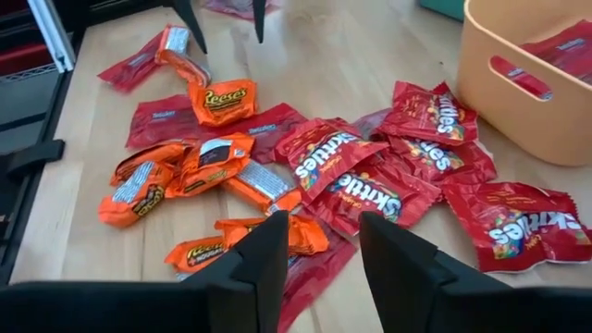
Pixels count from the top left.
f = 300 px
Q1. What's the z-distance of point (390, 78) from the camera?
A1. ~30 cm

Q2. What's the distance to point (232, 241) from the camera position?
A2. ~19 cm

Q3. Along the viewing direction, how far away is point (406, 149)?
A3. ~24 cm

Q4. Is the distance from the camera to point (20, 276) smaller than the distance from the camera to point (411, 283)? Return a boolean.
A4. false

